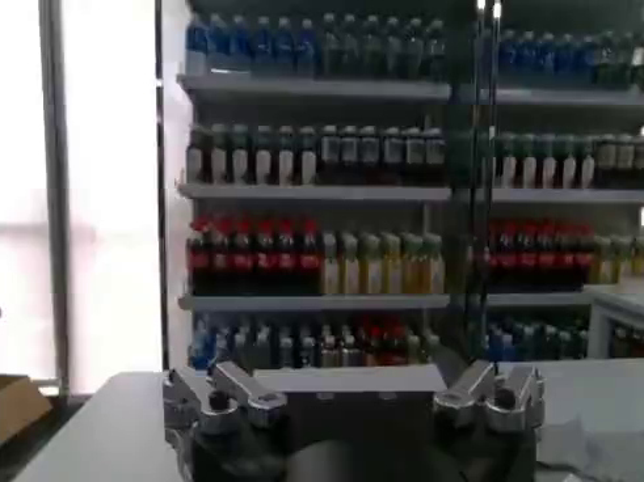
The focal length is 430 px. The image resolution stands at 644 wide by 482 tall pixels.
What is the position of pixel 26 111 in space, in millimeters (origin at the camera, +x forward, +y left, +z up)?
(1887, 1290, 564)

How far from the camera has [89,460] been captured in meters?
0.426

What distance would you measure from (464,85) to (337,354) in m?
0.957

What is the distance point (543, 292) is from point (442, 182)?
510 millimetres

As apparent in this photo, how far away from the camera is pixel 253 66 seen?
1436mm

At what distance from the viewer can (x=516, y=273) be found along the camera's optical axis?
1.520 metres

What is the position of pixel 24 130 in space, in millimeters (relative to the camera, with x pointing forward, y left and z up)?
(1892, 1306, 486)

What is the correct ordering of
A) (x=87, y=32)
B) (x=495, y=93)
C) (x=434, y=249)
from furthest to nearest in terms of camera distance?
(x=87, y=32), (x=434, y=249), (x=495, y=93)

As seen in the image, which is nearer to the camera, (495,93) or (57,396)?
(495,93)

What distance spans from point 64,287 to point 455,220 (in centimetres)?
168.6

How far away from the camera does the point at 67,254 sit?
75.71 inches

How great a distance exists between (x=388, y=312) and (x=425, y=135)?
643 mm

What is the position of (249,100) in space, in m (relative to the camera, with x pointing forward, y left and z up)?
(1.536, 0.255, 0.498)

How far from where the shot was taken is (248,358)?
1403mm

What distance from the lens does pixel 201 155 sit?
1.381 metres

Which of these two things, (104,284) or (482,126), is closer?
(482,126)

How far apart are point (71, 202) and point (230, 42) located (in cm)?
107.8

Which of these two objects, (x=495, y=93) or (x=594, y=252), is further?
(x=594, y=252)

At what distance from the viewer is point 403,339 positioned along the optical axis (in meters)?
1.449

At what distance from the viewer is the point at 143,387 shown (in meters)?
0.592

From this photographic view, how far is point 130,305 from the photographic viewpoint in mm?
1971

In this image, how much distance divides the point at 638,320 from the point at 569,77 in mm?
883

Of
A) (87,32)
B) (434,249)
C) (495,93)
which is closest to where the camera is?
(495,93)
